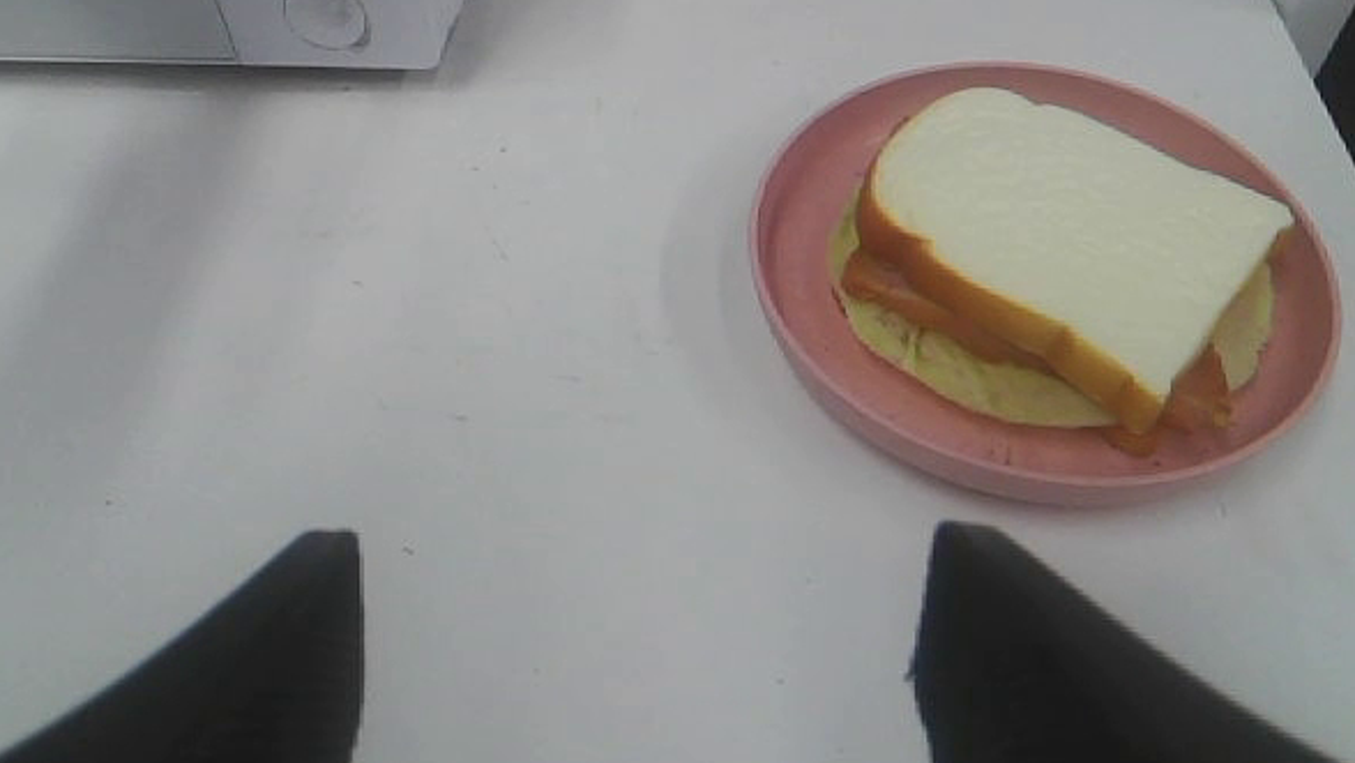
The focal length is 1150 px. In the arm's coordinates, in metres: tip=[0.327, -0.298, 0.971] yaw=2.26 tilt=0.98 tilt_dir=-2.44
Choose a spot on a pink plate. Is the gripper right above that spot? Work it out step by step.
Pink plate: at (814, 344)
Where the gripper would land: below the picture
Gap right in the picture ≈ 0.064 m
Gap up in the picture ≈ 0.191 m
Picture right, in the arm's axes = (cos(yaw), sin(yaw)) = (cos(2.26), sin(2.26)) = (-0.636, 0.772)
Picture up, in the arm's axes = (-sin(yaw), cos(yaw)) = (-0.772, -0.636)
Move = gap right * picture right + gap up * picture up = 0.064 * (-0.636, 0.772) + 0.191 * (-0.772, -0.636) = (-0.188, -0.072) m
Goal = tip + move = (0.327, -0.298) + (-0.188, -0.072) = (0.139, -0.370) m
Length of the move = sqrt((-0.188)^2 + (-0.072)^2) = 0.201 m
Lined up (within 0.02 m)? 0.201 >= 0.02, so no
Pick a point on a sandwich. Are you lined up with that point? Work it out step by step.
Sandwich: at (1068, 243)
Where the gripper would land: below the picture
Gap right in the picture ≈ 0.146 m
Gap up in the picture ≈ 0.201 m
Picture right, in the arm's axes = (cos(yaw), sin(yaw)) = (cos(2.26), sin(2.26)) = (-0.636, 0.772)
Picture up, in the arm's axes = (-sin(yaw), cos(yaw)) = (-0.772, -0.636)
Move = gap right * picture right + gap up * picture up = 0.146 * (-0.636, 0.772) + 0.201 * (-0.772, -0.636) = (-0.248, -0.015) m
Goal = tip + move = (0.327, -0.298) + (-0.248, -0.015) = (0.079, -0.313) m
Length of the move = sqrt((-0.248)^2 + (-0.015)^2) = 0.248 m
Lined up (within 0.02 m)? 0.248 >= 0.02, so no
